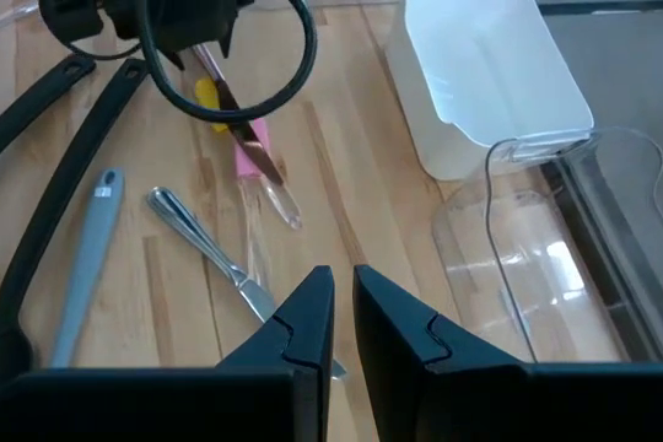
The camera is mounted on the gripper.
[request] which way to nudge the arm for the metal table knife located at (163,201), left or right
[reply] left
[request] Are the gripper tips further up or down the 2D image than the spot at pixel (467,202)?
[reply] down
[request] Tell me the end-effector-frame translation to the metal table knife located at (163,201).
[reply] 13.3 centimetres to the left, 4.9 centimetres down, 21.9 centimetres forward
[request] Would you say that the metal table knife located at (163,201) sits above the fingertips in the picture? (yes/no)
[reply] yes
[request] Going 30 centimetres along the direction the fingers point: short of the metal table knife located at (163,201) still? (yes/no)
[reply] no
